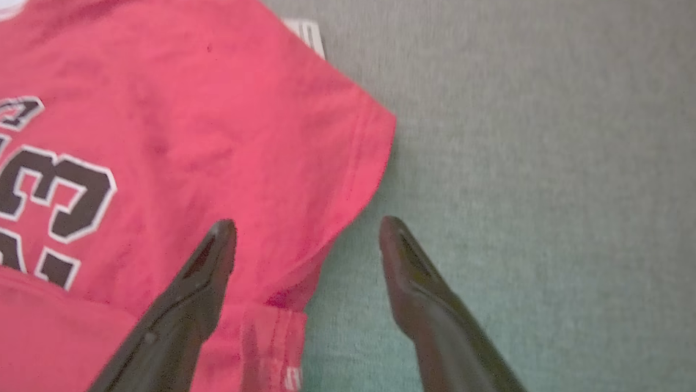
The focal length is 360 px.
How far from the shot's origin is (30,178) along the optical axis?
179mm

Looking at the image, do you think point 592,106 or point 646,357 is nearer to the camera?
point 646,357

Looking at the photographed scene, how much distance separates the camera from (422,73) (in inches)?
7.56

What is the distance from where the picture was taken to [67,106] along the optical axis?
194 mm

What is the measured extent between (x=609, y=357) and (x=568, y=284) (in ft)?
0.094

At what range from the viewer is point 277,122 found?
16.1 centimetres

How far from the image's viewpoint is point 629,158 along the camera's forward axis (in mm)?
169

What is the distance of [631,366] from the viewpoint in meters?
0.140

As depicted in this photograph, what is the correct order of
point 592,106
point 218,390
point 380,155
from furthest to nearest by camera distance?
1. point 592,106
2. point 380,155
3. point 218,390

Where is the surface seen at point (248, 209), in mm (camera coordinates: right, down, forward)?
(-45, 6, 157)

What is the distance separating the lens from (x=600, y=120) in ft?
0.579

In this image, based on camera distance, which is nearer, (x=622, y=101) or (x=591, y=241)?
(x=591, y=241)

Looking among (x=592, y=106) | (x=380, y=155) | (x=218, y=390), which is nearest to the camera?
(x=218, y=390)

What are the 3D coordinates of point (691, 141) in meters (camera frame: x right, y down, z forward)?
(0.150, -0.024, 0.171)

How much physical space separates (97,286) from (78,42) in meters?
0.165

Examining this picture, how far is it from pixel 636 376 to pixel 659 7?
0.609 feet

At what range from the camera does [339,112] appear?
16.3cm

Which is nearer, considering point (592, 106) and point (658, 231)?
point (658, 231)

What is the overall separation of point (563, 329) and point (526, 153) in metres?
0.075

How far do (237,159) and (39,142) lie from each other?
0.129 m

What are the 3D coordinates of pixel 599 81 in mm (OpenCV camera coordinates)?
(119, -54, 185)

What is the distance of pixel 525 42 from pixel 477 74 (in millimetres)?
32

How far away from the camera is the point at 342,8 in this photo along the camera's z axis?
21.6 centimetres
